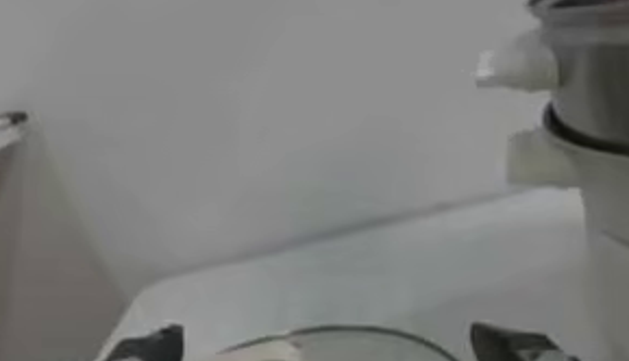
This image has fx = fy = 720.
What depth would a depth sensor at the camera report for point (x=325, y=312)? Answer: 61.5 centimetres
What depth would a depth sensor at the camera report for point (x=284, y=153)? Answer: 76.7 centimetres
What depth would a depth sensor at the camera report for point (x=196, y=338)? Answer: 62.7 centimetres
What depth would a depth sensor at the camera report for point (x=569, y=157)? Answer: 39.8 centimetres
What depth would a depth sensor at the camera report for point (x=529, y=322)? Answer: 50.8 centimetres
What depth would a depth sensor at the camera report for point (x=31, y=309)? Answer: 83.8 centimetres
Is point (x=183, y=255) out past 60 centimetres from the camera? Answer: Yes
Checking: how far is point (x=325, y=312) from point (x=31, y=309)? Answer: 41.2 centimetres
